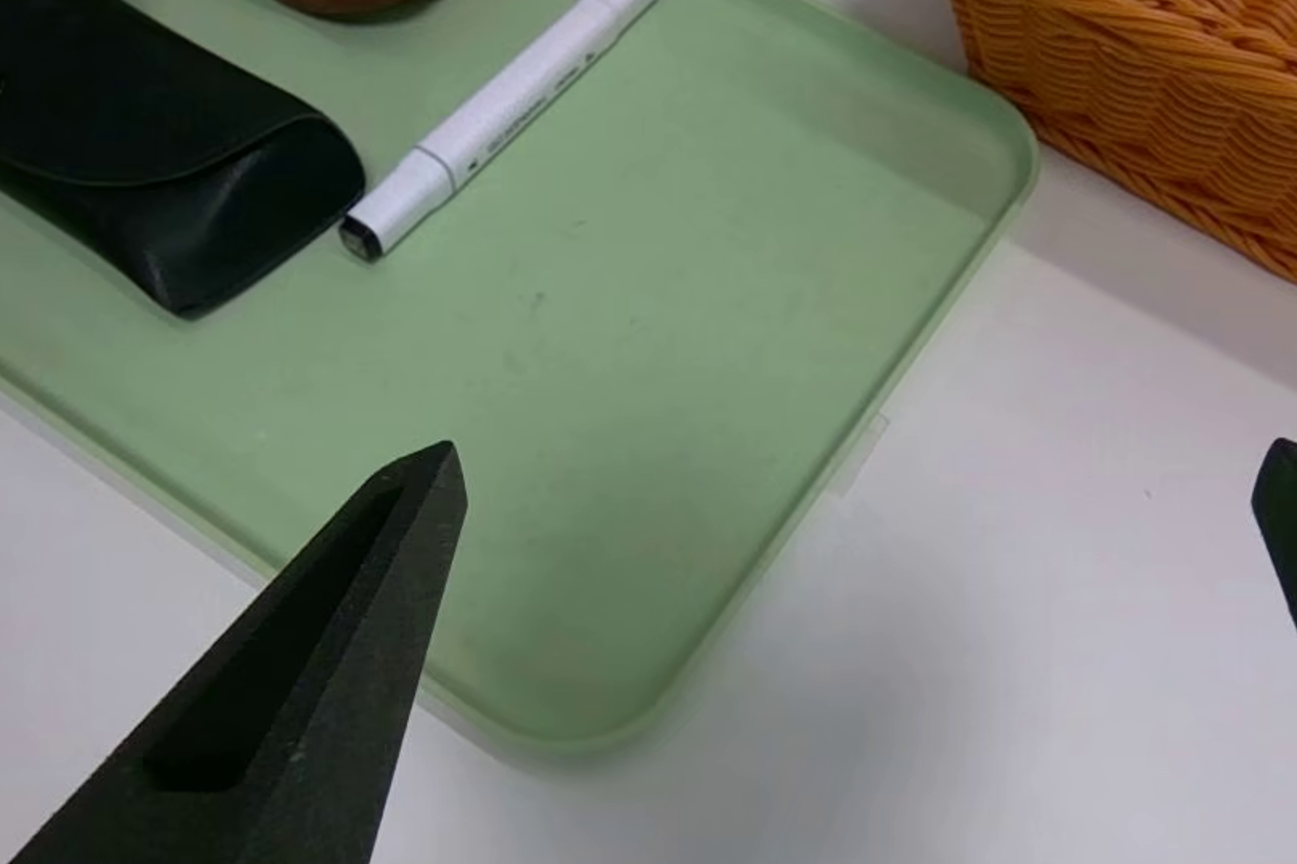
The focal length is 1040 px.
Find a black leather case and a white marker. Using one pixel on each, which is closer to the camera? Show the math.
Black leather case: at (156, 149), depth: about 29.2 cm
White marker: at (547, 66), depth: about 34.0 cm
Depths: 29.2 < 34.0
Closer: black leather case
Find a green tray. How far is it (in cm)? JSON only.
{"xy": [648, 322], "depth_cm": 32.0}
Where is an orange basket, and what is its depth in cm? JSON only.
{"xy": [1211, 85], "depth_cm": 28.0}
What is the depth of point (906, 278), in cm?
33.5
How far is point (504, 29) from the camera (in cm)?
36.5
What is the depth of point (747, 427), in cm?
30.8
